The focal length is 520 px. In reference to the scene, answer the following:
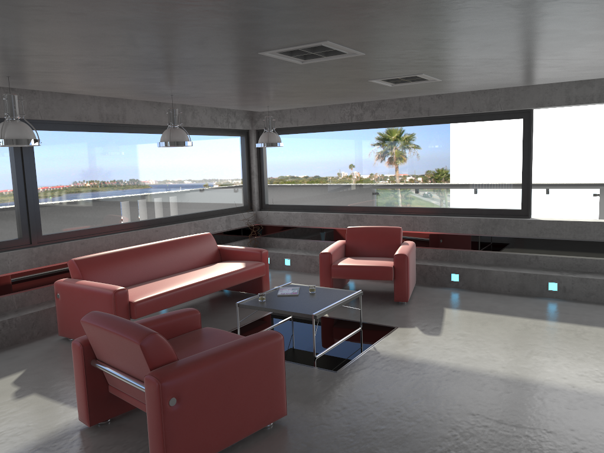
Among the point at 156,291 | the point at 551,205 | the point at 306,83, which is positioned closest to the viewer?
the point at 306,83

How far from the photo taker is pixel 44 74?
13.8 ft

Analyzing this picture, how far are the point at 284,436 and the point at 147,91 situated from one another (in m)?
3.67

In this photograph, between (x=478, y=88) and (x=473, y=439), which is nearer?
(x=473, y=439)

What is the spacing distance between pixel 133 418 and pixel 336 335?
2.36 meters

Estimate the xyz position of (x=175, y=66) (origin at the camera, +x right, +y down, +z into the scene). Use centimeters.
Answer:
(-99, -125, 408)

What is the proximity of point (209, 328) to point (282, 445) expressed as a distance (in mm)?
1257

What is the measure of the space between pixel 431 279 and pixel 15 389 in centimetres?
539

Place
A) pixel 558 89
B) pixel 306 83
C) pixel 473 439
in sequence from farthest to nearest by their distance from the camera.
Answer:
pixel 558 89 → pixel 306 83 → pixel 473 439

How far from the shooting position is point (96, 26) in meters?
2.85

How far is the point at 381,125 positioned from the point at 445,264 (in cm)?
241

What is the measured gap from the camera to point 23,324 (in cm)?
575

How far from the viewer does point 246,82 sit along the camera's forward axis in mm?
5062

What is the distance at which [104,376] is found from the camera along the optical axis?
3.79 metres

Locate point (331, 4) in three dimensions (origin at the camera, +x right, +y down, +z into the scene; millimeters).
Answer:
(144, -1099, 2589)

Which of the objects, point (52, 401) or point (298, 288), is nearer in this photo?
point (52, 401)

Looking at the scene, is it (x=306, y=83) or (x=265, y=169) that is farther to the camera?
(x=265, y=169)

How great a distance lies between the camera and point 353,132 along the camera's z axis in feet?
28.3

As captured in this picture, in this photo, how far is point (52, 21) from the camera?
2720mm

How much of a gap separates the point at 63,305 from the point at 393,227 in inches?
172

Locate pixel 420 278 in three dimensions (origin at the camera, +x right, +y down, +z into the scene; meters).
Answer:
(1.75, 0.76, 7.71)

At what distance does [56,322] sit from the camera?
608 cm

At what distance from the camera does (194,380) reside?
3.16m
